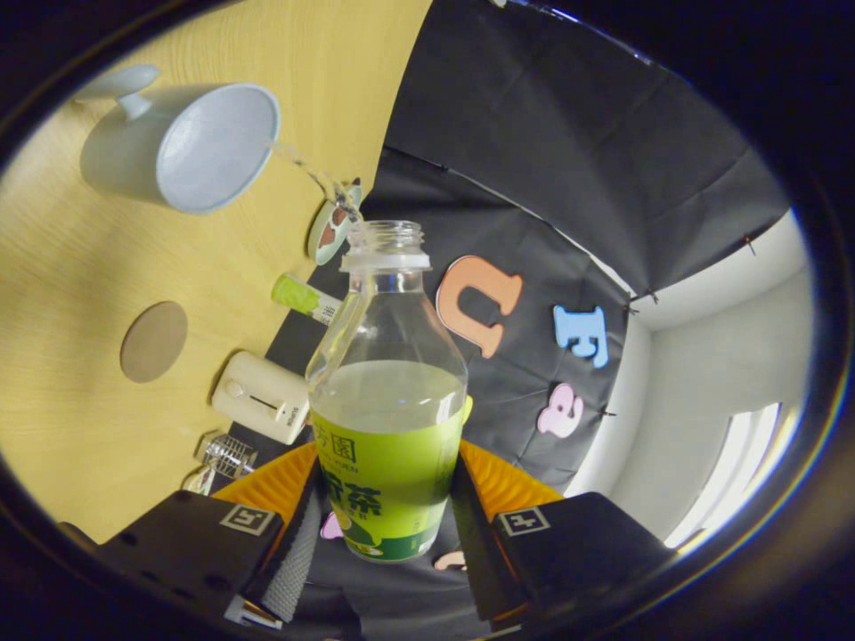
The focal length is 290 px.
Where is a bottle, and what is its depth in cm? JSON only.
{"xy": [386, 375], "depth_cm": 9.1}
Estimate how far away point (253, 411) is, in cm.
42.3
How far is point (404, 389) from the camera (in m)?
0.089
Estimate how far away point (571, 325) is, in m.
0.938
